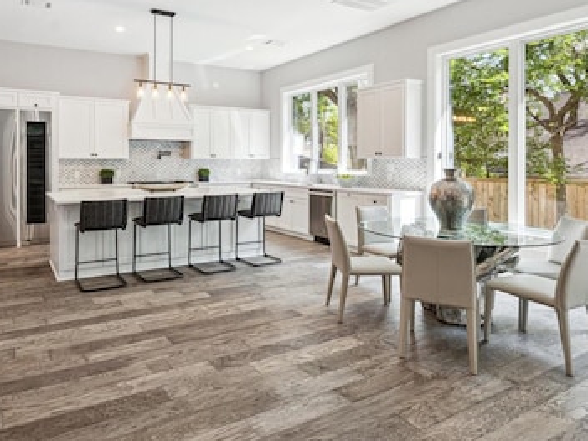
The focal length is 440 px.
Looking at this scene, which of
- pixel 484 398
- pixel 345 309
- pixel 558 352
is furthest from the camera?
pixel 345 309

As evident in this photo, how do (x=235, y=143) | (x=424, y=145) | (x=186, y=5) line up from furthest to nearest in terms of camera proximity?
(x=235, y=143)
(x=424, y=145)
(x=186, y=5)

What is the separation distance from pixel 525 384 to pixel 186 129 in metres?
5.87

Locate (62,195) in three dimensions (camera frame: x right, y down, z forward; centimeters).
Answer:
(-250, -27, 437)

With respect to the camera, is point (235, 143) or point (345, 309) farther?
point (235, 143)

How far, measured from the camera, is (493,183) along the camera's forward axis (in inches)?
210

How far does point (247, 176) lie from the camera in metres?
8.58

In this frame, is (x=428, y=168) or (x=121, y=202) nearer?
(x=121, y=202)

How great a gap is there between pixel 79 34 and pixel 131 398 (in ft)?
17.7

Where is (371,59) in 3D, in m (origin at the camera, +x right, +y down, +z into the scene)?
(1.08, -2.37, 6.38)

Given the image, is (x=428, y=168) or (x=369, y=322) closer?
(x=369, y=322)

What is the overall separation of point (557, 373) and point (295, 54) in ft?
19.7

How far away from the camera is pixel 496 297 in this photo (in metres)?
4.50

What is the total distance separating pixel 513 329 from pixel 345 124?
14.1 ft

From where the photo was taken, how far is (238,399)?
2447mm

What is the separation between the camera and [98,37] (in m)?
5.85

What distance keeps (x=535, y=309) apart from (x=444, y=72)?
291 cm

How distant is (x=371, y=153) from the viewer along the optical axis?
610 cm

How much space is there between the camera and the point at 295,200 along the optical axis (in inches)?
286

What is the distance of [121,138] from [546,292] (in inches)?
233

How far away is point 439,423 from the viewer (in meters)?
2.41

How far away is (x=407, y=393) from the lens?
2.66 meters

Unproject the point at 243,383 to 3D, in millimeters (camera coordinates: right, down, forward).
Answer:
(-314, 919, 2624)
